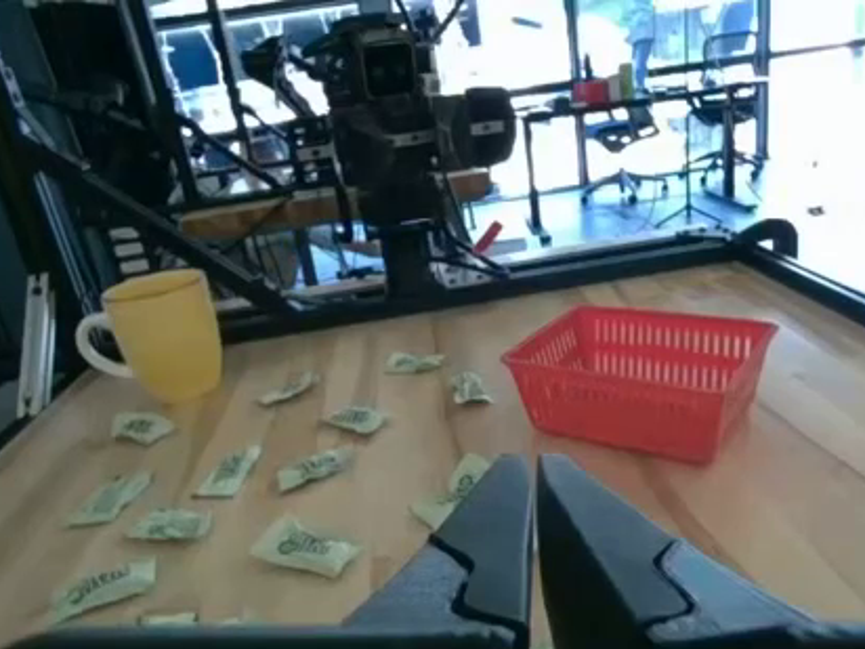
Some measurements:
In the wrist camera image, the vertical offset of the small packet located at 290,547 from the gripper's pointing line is 16 cm down.
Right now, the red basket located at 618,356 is 42 cm from the gripper tips.
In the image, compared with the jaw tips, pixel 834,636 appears lower.
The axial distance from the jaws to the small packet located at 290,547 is 22 cm.
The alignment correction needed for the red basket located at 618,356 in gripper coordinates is 9 cm to the right and 11 cm down.
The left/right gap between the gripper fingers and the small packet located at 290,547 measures 11 cm to the left.
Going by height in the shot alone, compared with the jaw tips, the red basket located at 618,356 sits higher.
